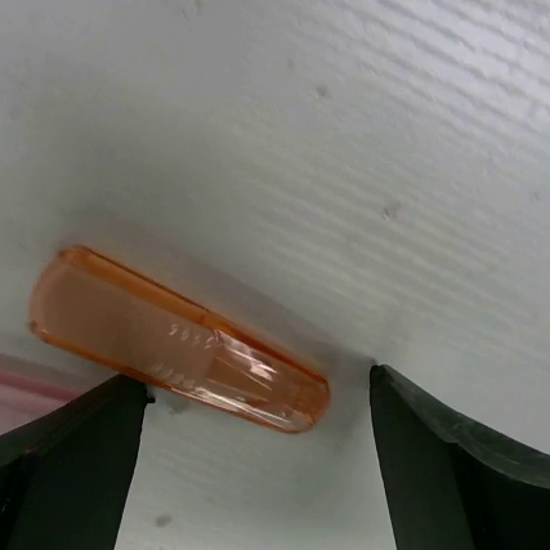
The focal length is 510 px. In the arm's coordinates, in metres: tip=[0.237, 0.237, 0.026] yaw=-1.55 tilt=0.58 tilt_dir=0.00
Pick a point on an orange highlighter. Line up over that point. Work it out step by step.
Orange highlighter: at (98, 309)
Going straight down, the gripper lands at: (256, 378)
Offset right in the picture ≈ -0.041 m
Offset up in the picture ≈ 0.024 m
Picture right, in the arm's axes = (cos(yaw), sin(yaw)) = (cos(-1.55), sin(-1.55)) = (0.021, -1.000)
Picture up, in the arm's axes = (-sin(yaw), cos(yaw)) = (1.000, 0.021)
Move = offset right · picture right + offset up · picture up = -0.041 · (0.021, -1.000) + 0.024 · (1.000, 0.021) = (0.023, 0.042) m
Target = tip + move = (0.237, 0.237) + (0.023, 0.042) = (0.260, 0.279) m
Length of the move = √(0.023² + 0.042²) = 0.048 m
Lined up before moving (within 0.02 m)? 0.048 ≥ 0.02, so no
